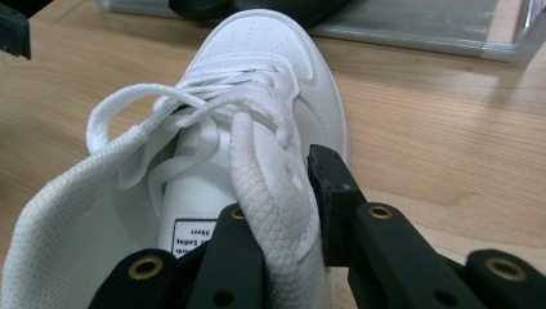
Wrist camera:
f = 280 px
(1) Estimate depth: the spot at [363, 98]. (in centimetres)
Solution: ~20.0 centimetres
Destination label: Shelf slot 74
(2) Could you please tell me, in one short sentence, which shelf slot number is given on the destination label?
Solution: The label gives shelf slot 74.
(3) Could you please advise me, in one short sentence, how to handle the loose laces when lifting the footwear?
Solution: Please keep the laces clear of the gripper's jaws so they don't snag.
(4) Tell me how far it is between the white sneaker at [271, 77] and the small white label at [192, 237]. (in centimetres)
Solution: ~6.9 centimetres
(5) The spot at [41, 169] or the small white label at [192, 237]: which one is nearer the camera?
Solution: The small white label at [192, 237]
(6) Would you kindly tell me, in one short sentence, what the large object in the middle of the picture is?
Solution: It is a white lace-up sneaker.
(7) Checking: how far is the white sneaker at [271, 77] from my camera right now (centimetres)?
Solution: ~11.7 centimetres
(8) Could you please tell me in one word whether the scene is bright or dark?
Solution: Bright
